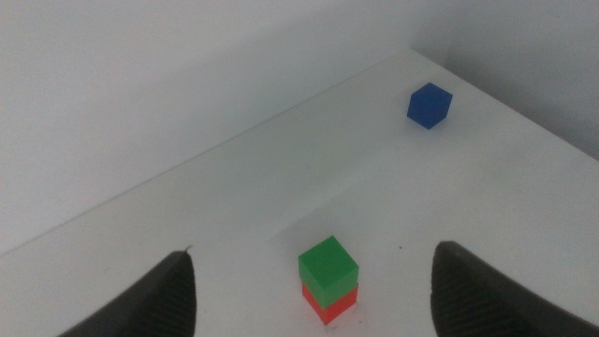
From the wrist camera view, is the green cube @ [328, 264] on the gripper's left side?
no
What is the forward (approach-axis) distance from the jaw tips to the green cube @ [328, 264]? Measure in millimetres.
306
